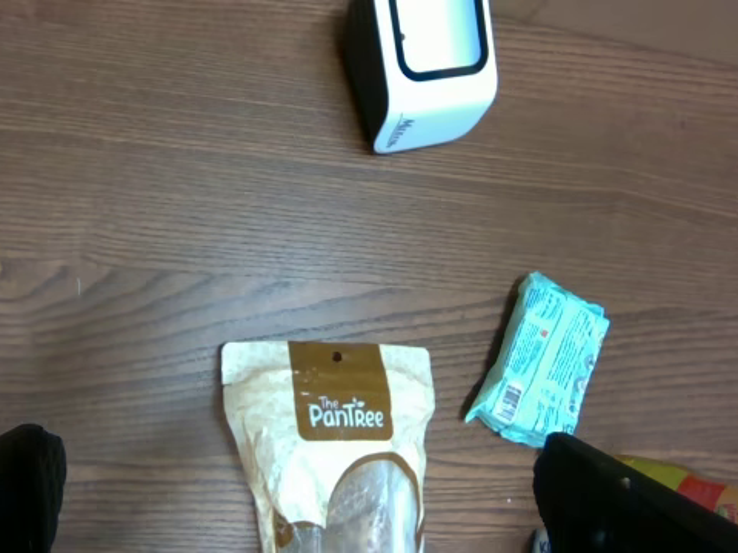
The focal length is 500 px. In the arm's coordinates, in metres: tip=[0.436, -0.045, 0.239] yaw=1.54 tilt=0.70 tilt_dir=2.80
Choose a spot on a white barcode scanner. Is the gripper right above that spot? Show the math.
White barcode scanner: pixel (418, 40)
Where the gripper would land: (201, 403)
Error right in the picture ≈ 0.125 m
Error up in the picture ≈ 0.236 m
Picture right, in the arm's axes = (cos(yaw), sin(yaw)) = (cos(1.54), sin(1.54)) = (0.031, 1.000)
Picture up, in the arm's axes = (-sin(yaw), cos(yaw)) = (-1.000, 0.031)
Move = error right · picture right + error up · picture up = 0.125 · (0.031, 1.000) + 0.236 · (-1.000, 0.031) = (-0.232, 0.132) m
New position = tip + move = (0.436, -0.045) + (-0.232, 0.132) = (0.204, 0.087) m
Length of the move = √((-0.232)² + 0.132²) = 0.267 m
Lined up (within 0.02 m)? 0.267 ≥ 0.02, so no
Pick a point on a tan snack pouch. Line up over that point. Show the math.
Tan snack pouch: pixel (329, 401)
Where the gripper would land: (201, 403)
Error right in the picture ≈ 0.078 m
Error up in the picture ≈ 0.002 m
Picture right, in the arm's axes = (cos(yaw), sin(yaw)) = (cos(1.54), sin(1.54)) = (0.031, 1.000)
Picture up, in the arm's axes = (-sin(yaw), cos(yaw)) = (-1.000, 0.031)
Move = error right · picture right + error up · picture up = 0.078 · (0.031, 1.000) + 0.002 · (-1.000, 0.031) = (0.000, 0.078) m
New position = tip + move = (0.436, -0.045) + (0.000, 0.078) = (0.436, 0.033) m
Length of the move = √(0.000² + 0.078²) = 0.078 m
Already lined up (within 0.02 m)? 0.078 ≥ 0.02, so no
